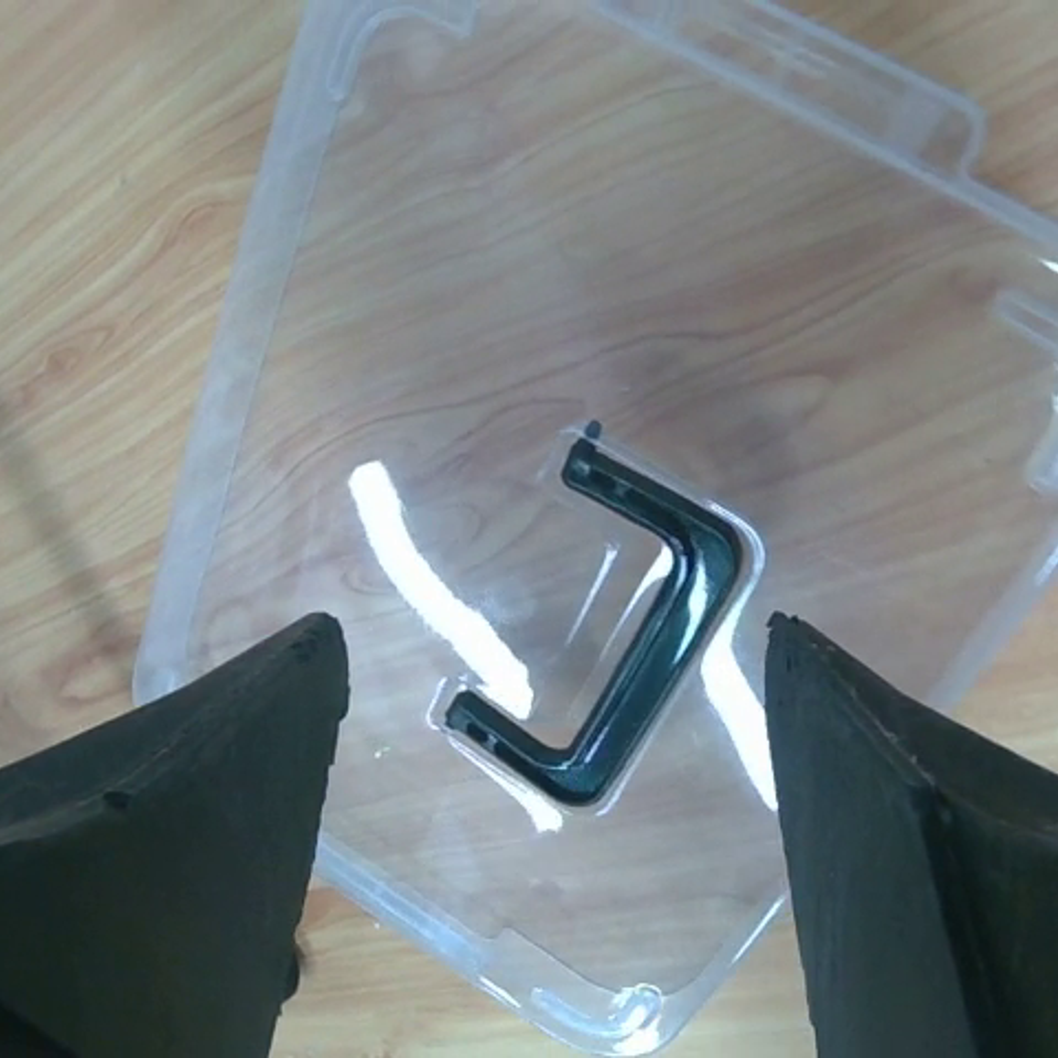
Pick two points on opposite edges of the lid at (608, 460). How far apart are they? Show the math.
Real size ≈ 18.7 cm
Opposite edges: (254, 198), (934, 702)
Apparent size = √((934 - 254)² + (702 - 198)²) = 846 px
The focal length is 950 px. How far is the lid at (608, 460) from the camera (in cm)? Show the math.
Distance from the camera = focal length × real size / apparent size = 950 × 18.7 / 846 = 21.0 cm
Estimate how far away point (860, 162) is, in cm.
17.0
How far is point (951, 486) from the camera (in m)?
0.183
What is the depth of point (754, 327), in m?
0.186
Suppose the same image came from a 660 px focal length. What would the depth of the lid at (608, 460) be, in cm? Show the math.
Distance from the camera = focal length × real size / apparent size = 660 × 18.7 / 846 = 14.6 cm
